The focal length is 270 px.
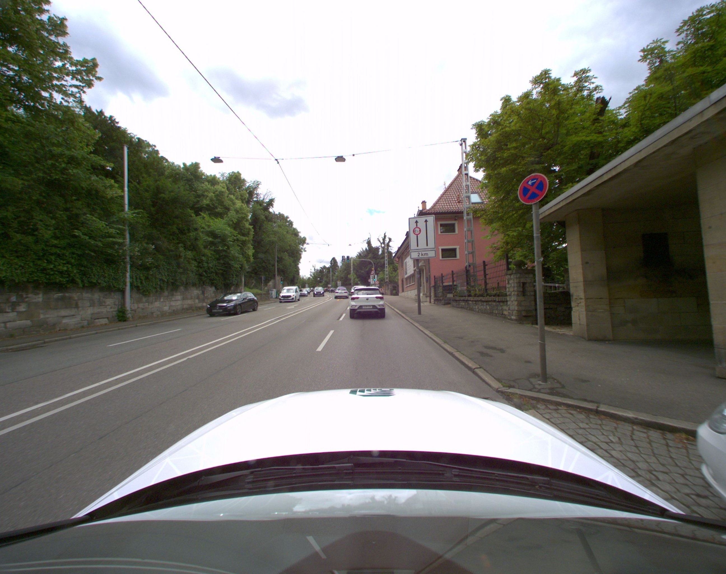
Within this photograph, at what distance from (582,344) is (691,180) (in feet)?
10.7

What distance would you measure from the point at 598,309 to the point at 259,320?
41.1ft

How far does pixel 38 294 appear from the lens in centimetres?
1008

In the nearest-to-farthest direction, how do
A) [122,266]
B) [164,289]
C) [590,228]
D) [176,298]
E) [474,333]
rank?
1. [590,228]
2. [474,333]
3. [122,266]
4. [164,289]
5. [176,298]

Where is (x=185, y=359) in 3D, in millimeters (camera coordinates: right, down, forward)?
(-4044, 1617, 6025)

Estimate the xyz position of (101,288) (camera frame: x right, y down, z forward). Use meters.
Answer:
(-12.27, 0.13, 12.50)

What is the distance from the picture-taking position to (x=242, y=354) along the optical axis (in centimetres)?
637

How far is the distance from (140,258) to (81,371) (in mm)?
11616

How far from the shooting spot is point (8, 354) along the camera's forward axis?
726cm

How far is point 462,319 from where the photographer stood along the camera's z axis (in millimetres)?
10427

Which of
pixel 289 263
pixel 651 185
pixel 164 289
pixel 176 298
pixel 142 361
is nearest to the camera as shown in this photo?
pixel 651 185

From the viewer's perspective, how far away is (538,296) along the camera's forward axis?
946 cm

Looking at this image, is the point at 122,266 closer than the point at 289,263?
Yes

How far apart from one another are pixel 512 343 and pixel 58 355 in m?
11.2

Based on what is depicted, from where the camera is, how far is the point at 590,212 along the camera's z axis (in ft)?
20.7

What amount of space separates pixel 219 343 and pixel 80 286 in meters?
8.86

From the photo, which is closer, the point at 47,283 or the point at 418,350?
the point at 418,350

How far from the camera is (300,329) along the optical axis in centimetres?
992

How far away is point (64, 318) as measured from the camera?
433 inches

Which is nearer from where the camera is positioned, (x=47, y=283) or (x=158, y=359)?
(x=158, y=359)

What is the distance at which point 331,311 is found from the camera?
17.3 metres

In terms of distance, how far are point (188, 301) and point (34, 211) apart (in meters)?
9.38

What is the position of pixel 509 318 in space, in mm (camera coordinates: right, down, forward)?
(4951, 1162, 9539)
